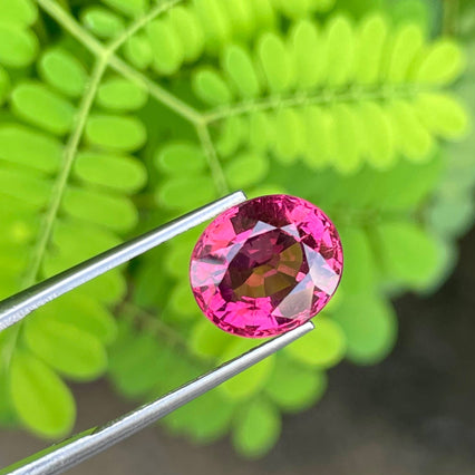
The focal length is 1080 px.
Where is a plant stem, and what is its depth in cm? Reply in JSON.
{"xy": [310, 100], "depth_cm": 16.6}
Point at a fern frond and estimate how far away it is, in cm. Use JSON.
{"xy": [338, 94], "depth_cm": 16.9}
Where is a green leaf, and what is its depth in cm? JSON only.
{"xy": [40, 397], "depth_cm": 15.6}
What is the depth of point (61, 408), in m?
0.16
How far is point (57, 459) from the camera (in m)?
0.12
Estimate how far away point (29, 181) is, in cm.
14.9
